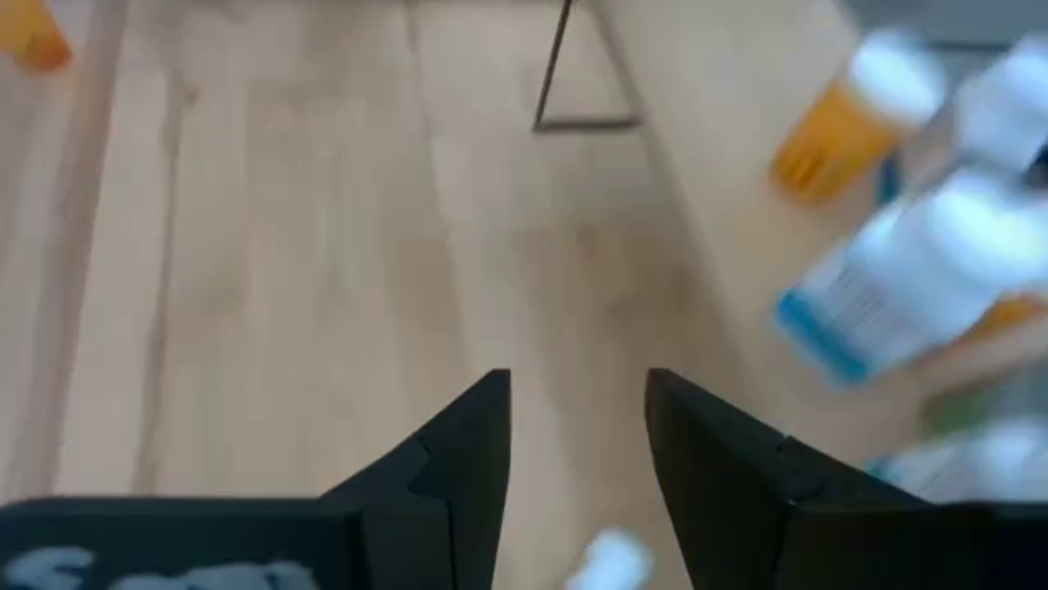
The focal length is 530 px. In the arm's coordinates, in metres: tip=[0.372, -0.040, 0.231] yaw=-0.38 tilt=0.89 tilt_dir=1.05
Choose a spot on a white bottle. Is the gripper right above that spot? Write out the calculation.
White bottle: at (947, 251)
Where the gripper would land: (477, 527)
Error right in the picture ≈ 0.143 m
Error up in the picture ≈ 0.067 m
Picture right, in the arm's axes = (cos(yaw), sin(yaw)) = (cos(-0.38), sin(-0.38)) = (0.929, -0.371)
Picture up, in the arm's axes = (-sin(yaw), cos(yaw)) = (0.371, 0.929)
Move = error right × picture right + error up × picture up = 0.143 × (0.929, -0.371) + 0.067 × (0.371, 0.929) = (0.158, 0.009) m
New position = tip + move = (0.372, -0.040) + (0.158, 0.009) = (0.530, -0.031) m
Length of the move = √(0.158² + 0.009²) = 0.158 m
Lined up (within 0.02 m)? 0.158 ≥ 0.02, so no
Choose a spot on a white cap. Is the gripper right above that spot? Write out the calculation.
White cap: at (896, 79)
Where the gripper would land: (477, 527)
Error right in the picture ≈ 0.163 m
Error up in the picture ≈ 0.164 m
Picture right, in the arm's axes = (cos(yaw), sin(yaw)) = (cos(-0.38), sin(-0.38)) = (0.929, -0.371)
Picture up, in the arm's axes = (-sin(yaw), cos(yaw)) = (0.371, 0.929)
Move = error right × picture right + error up × picture up = 0.163 × (0.929, -0.371) + 0.164 × (0.371, 0.929) = (0.212, 0.092) m
New position = tip + move = (0.372, -0.040) + (0.212, 0.092) = (0.584, 0.052) m
Length of the move = √(0.212² + 0.092²) = 0.231 m
Lined up (within 0.02 m)? 0.231 ≥ 0.02, so no
